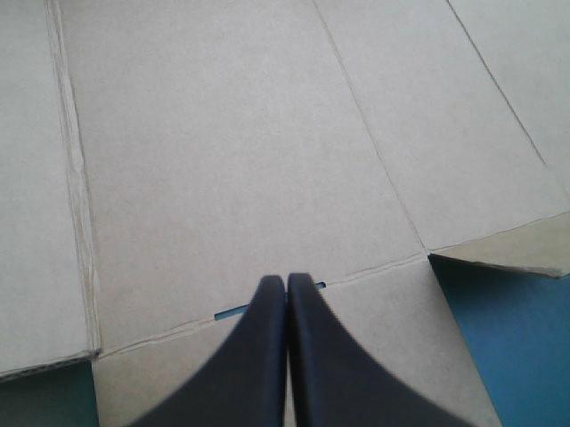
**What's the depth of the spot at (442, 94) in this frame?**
28.7 centimetres

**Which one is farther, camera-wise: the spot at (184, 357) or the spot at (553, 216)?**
the spot at (553, 216)

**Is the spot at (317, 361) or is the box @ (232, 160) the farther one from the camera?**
the box @ (232, 160)

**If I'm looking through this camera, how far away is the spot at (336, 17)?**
30.5 centimetres

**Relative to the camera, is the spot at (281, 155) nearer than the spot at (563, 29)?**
yes

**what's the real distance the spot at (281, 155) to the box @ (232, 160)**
2.9 centimetres

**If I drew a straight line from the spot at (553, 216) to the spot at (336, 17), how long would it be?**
18.7 centimetres

